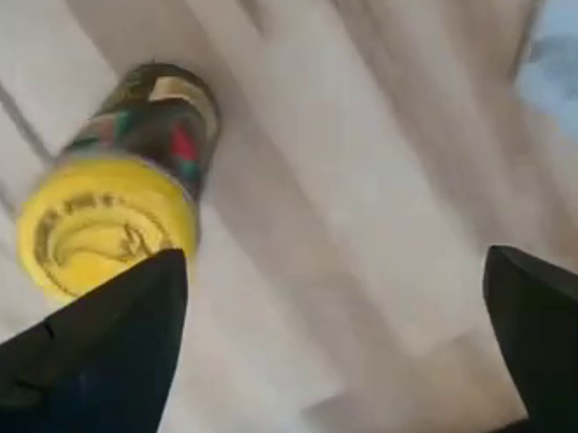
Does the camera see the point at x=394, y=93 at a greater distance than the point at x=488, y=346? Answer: No
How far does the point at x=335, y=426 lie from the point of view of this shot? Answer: 36.2 cm
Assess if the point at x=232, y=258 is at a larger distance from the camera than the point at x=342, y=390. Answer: No
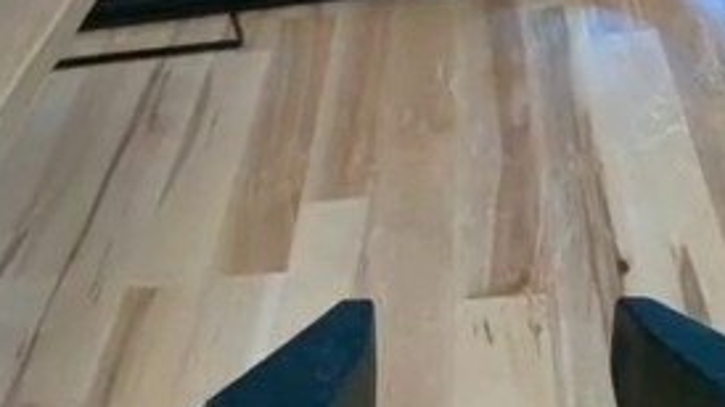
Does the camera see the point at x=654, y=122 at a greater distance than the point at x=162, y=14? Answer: No
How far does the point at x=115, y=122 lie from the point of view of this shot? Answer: 59.2 cm
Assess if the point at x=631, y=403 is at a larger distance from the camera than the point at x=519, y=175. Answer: No
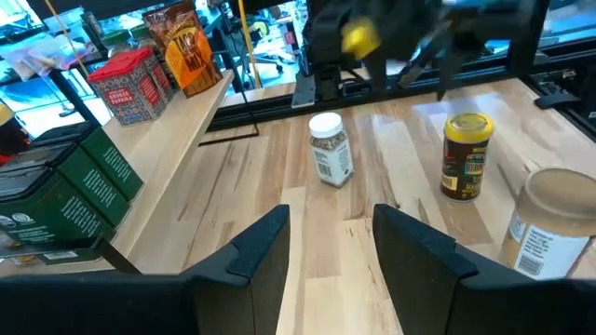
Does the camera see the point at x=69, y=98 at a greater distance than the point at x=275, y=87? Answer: Yes
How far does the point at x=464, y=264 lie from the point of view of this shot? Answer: 6.3 cm
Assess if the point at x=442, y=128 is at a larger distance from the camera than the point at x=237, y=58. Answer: No
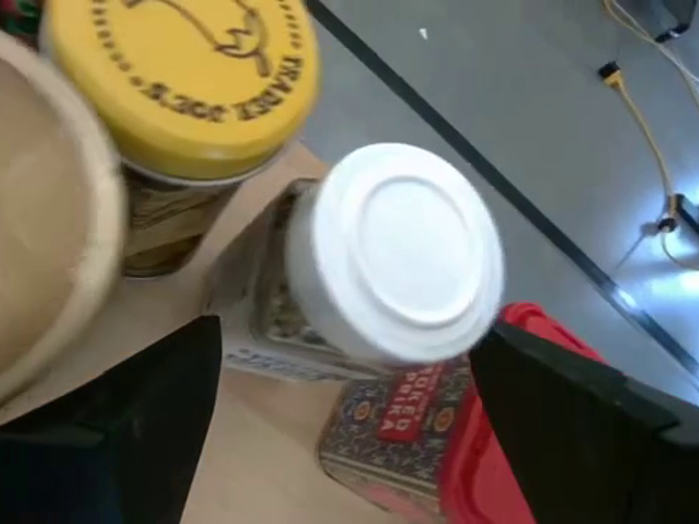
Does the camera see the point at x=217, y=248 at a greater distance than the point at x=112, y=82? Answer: Yes
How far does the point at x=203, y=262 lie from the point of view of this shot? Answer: 17.9 cm
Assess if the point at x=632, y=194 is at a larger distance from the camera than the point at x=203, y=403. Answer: Yes
